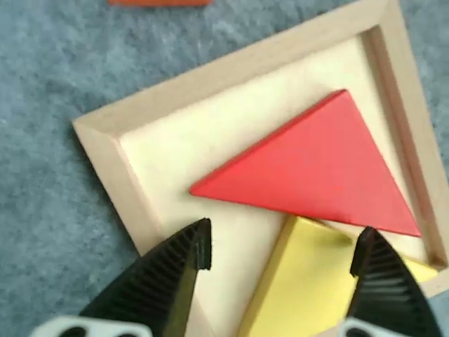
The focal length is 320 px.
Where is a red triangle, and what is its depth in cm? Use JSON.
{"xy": [316, 161], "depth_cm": 11.6}
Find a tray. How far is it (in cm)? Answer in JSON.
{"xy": [106, 134], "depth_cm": 10.7}
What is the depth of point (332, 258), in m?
0.124
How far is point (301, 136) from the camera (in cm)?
11.4
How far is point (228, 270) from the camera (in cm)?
12.5
